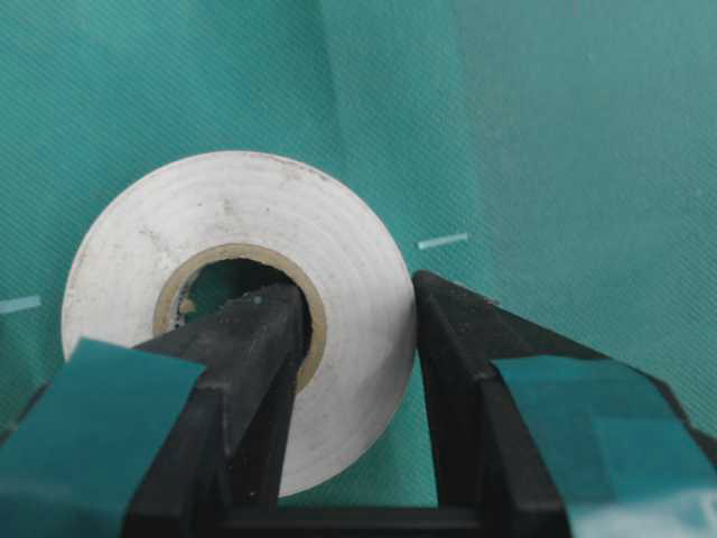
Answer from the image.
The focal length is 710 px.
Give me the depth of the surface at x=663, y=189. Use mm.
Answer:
177
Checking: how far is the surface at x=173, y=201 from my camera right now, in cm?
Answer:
14.7
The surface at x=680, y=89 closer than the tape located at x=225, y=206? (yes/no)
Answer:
No
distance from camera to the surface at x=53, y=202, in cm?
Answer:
17.1
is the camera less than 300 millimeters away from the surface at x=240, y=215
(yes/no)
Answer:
Yes
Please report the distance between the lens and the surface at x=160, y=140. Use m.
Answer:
0.169
